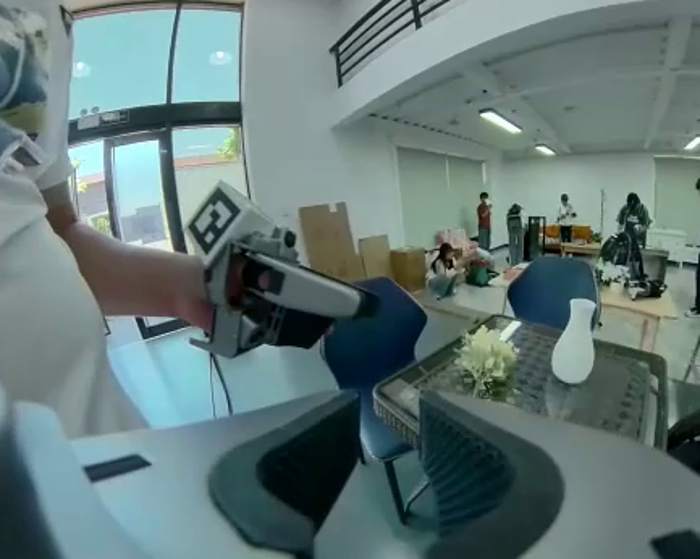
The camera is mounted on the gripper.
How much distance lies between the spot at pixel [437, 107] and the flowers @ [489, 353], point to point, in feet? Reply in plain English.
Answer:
Close to 13.0 feet.
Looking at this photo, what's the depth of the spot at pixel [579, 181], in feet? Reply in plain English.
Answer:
13.8 feet.
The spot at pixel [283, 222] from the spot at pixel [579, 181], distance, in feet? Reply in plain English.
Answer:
Around 22.3 feet.
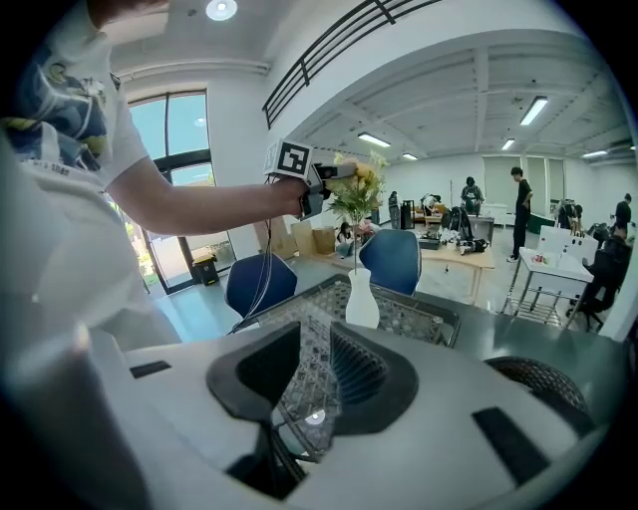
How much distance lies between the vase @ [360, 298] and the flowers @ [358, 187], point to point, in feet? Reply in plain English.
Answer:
Close to 1.0 feet.
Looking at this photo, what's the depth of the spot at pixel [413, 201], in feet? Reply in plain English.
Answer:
15.6 feet.
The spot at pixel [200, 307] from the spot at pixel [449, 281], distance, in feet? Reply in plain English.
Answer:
Around 14.1 feet.
